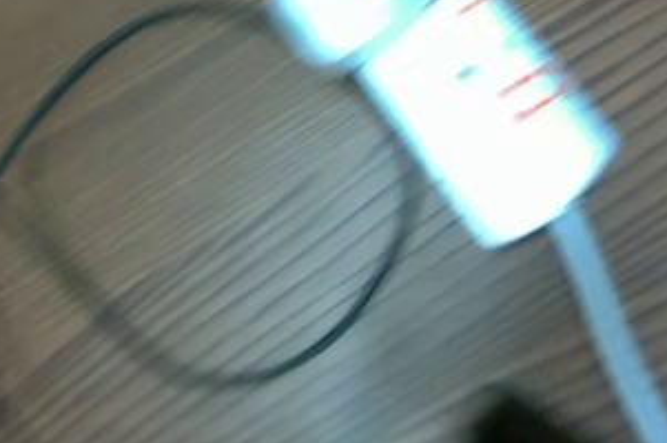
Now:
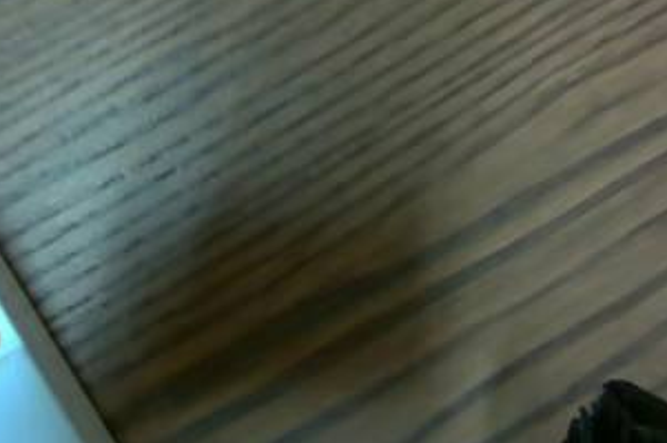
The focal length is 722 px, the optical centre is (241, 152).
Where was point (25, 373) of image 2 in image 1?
[495, 7]
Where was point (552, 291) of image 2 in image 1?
out of view
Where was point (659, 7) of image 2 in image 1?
out of view
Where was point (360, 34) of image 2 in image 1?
out of view
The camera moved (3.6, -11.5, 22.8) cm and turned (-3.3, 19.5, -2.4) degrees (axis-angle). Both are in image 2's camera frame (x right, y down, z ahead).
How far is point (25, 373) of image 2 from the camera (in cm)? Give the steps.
Same point in image 1: (495, 7)
Lens distortion: small
Corrected for the turn = (495, 7) rotated by (3.3, -19.5, 2.4) degrees = (247, -22)
Parallax in y = -22 - 373 = -395 px
Pixels from centre = -22 - 152 = -174 px
Depth = (focal length · move down - pixels from centre · move ahead) / parallax = (722 · (-11.5) - (-174) · 22.8) / (-395) = (-8303 - (-3967.2)) / (-395) = -4335.8 / (-395) = 11.0 cm
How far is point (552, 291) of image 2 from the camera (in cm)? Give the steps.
Same point in image 1: out of view, so can't triangulate
Estimated depth ≈ 13.4 cm
